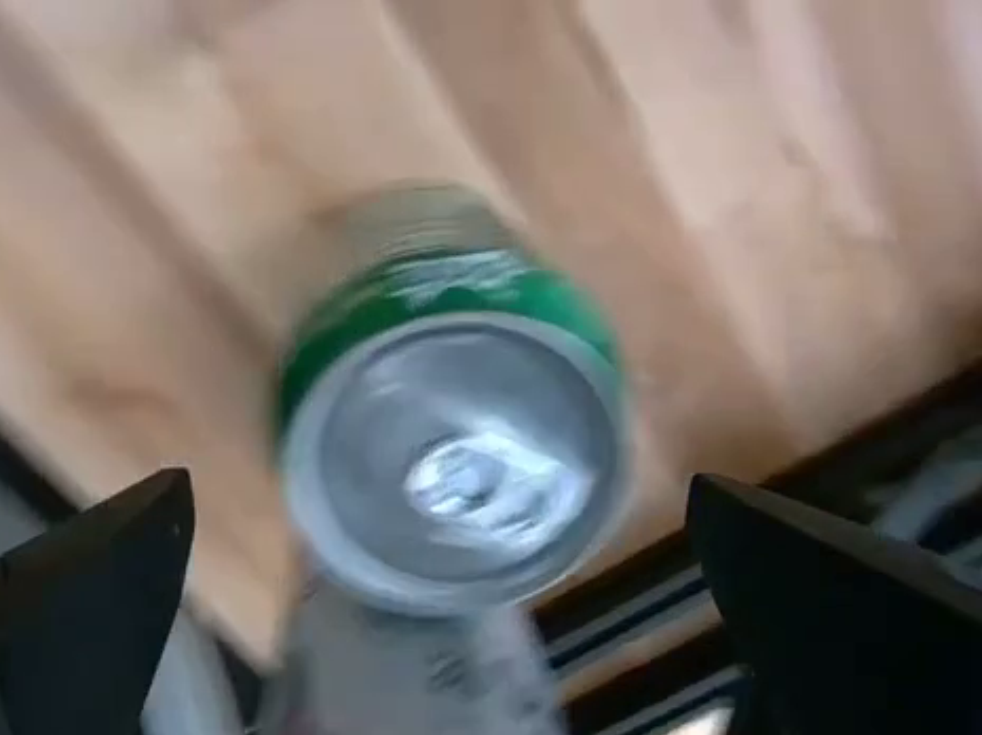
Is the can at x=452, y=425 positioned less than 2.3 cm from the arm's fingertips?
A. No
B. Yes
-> B
